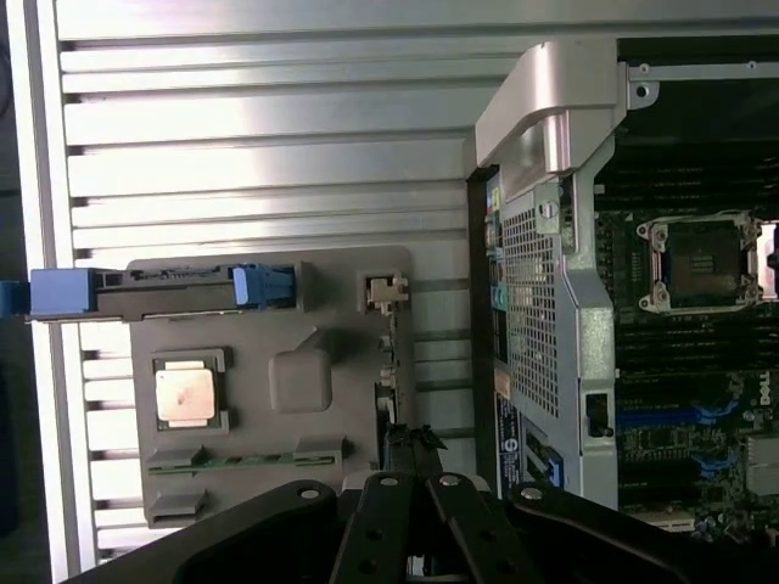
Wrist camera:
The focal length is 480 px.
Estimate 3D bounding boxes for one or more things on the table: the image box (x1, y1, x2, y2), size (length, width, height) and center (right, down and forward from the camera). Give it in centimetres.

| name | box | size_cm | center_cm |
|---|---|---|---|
| silver computer case | [476, 39, 627, 507] | [21.4, 4.5, 16.9] | [9.2, -0.6, 29.7] |

